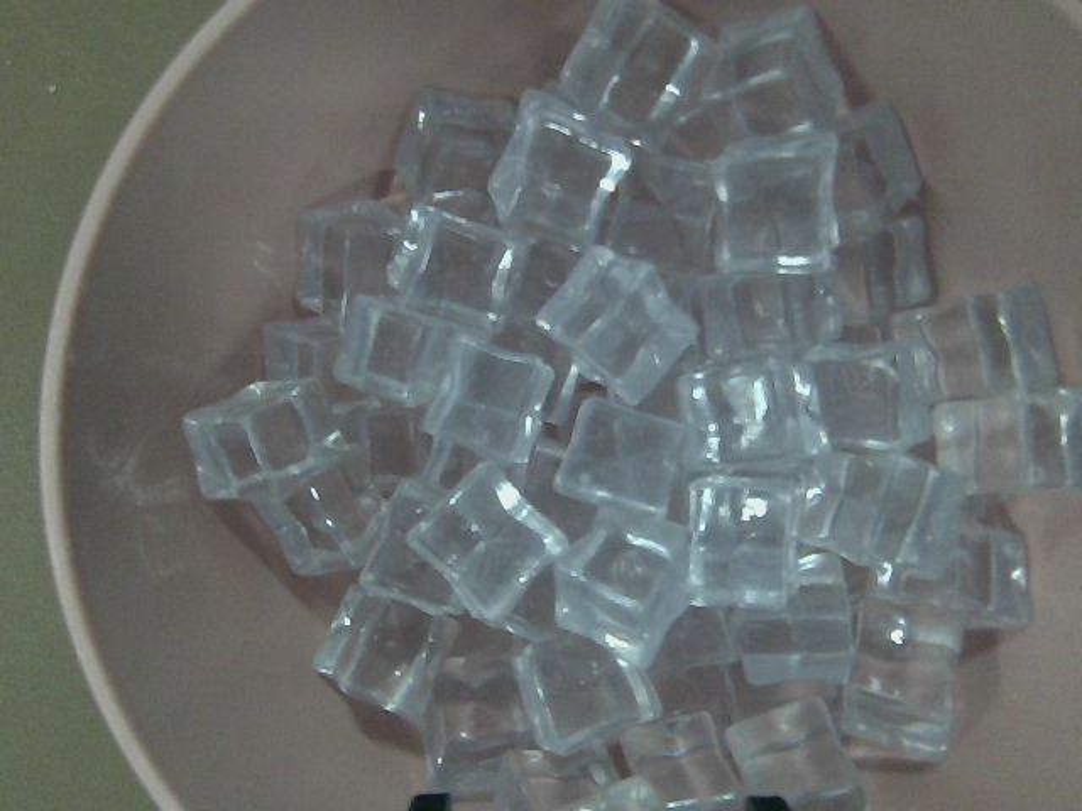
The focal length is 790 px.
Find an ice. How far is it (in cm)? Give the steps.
Pixel: (614, 313)
Edge pixels: (568, 277), (672, 364)
Span in pixels = sqrt((672 - 568)**2 + (364 - 277)**2) = 136 px
Actual span ~ 2.8 cm
Distance = focal length * actual span / span in pixels = 790 * 2.8 / 136 = 16.3 cm
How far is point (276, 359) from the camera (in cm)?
17.7
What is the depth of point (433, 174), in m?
0.177
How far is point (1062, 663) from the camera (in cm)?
15.5
